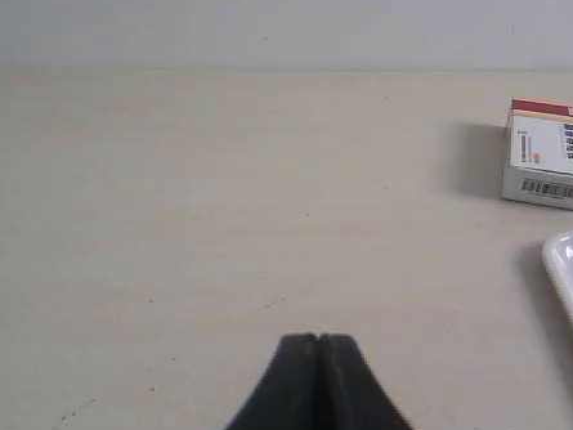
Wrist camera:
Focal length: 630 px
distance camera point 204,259 420 millimetres
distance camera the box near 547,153 461 millimetres
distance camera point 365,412 87 millimetres
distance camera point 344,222 451 millimetres
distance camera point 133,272 412 millimetres
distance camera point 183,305 386 millimetres
